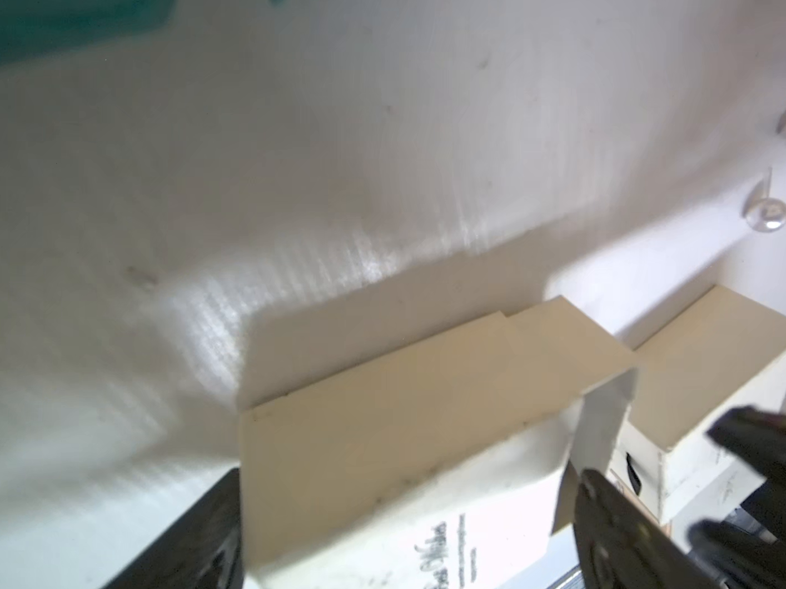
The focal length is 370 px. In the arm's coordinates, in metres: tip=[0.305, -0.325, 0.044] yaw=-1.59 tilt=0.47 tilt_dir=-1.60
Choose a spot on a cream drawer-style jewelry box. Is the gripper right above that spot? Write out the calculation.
Cream drawer-style jewelry box: pixel (392, 436)
Going straight down, the gripper lands at: (413, 485)
Offset right in the picture ≈ -0.004 m
Offset up in the picture ≈ 0.017 m
Picture right, in the arm's axes = (cos(yaw), sin(yaw)) = (cos(-1.59), sin(-1.59)) = (-0.019, -1.000)
Picture up, in the arm's axes = (-sin(yaw), cos(yaw)) = (1.000, -0.019)
Move = offset right · picture right + offset up · picture up = -0.004 · (-0.019, -1.000) + 0.017 · (1.000, -0.019) = (0.017, 0.004) m
New position = tip + move = (0.305, -0.325) + (0.017, 0.004) = (0.322, -0.321) m
Length of the move = √(0.017² + 0.004²) = 0.017 m
Lined up (within 0.02 m)? 0.017 < 0.02, so yes
